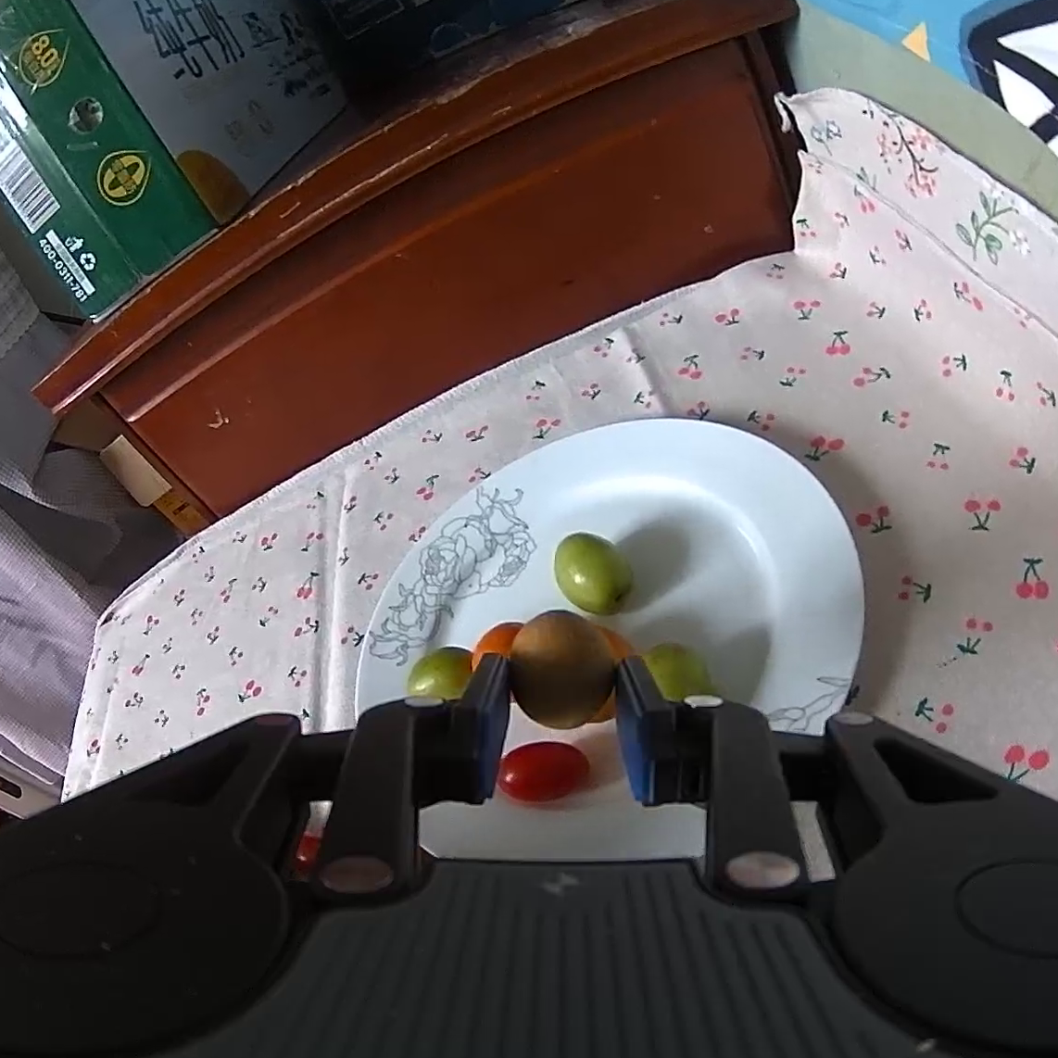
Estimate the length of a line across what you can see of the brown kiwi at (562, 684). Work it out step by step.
Actual span ~ 2.5 cm
Edge pixels: (562, 610), (562, 729)
Span in pixels = 729 - 610 = 119 px
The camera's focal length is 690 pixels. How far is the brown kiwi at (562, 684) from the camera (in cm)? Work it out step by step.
Distance = focal length * actual span / span in pixels = 690 * 2.5 / 119 = 14.5 cm
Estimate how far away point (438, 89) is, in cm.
31.2
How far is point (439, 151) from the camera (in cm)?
30.0
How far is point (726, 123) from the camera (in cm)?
32.4
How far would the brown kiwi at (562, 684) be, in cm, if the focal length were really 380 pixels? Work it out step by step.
Distance = focal length * actual span / span in pixels = 380 * 2.5 / 119 = 8.0 cm
